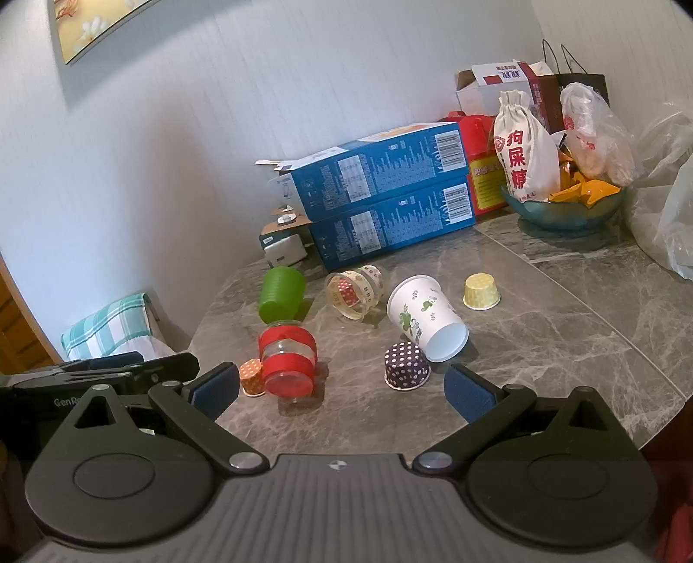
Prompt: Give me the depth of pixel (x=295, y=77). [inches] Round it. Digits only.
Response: 26

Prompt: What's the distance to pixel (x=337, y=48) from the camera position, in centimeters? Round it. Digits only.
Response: 64

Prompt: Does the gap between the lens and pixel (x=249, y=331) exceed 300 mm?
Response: Yes.

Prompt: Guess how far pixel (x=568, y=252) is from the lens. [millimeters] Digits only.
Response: 404

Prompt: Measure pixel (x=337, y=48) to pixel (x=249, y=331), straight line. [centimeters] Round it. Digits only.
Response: 70

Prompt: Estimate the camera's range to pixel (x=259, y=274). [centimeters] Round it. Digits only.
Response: 75

